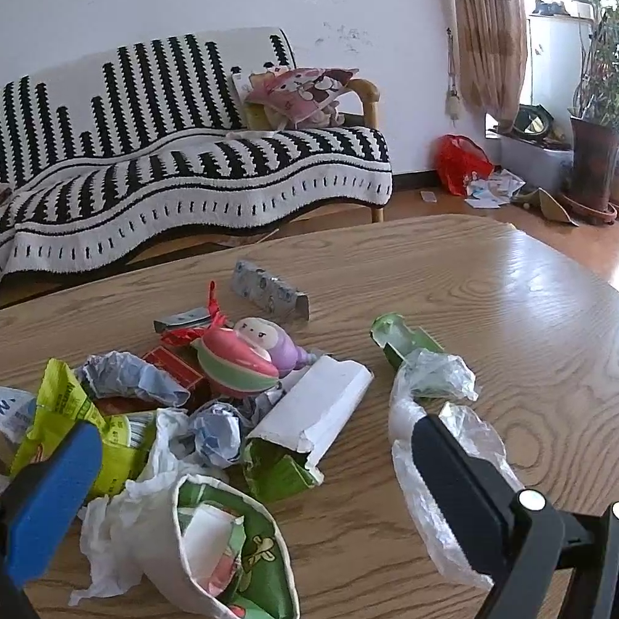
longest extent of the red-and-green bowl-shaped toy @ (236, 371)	2.1 in
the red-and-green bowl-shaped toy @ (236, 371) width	1.4 in
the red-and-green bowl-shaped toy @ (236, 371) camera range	9.2 in
